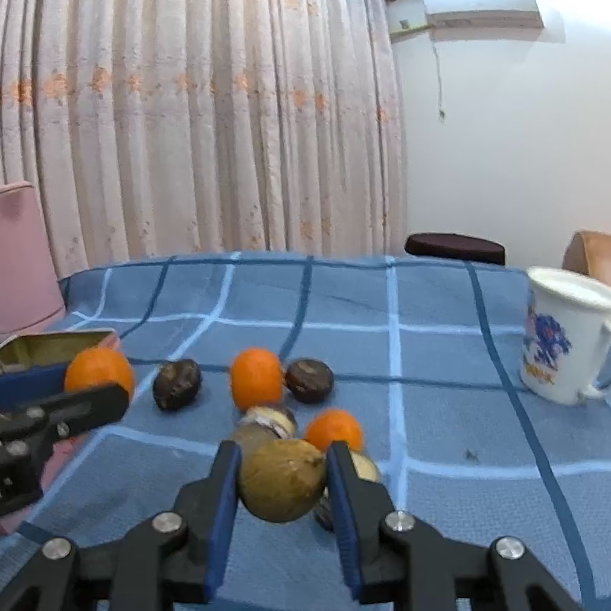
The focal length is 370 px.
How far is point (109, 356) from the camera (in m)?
0.162
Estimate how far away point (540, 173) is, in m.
1.679
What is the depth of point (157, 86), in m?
1.048
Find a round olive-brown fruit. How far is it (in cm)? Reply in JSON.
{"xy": [282, 479], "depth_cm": 10.3}
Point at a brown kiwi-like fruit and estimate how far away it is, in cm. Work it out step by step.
Position in the image: (178, 378)
Opposite edges: (152, 390), (201, 380)
Apparent span = sqrt((201 - 152)^2 + (390 - 380)^2) = 50 px
Real span: about 3.9 cm
Distance from the camera = focal length * real span / apparent span = 370 * 3.9 / 50 = 28.9 cm
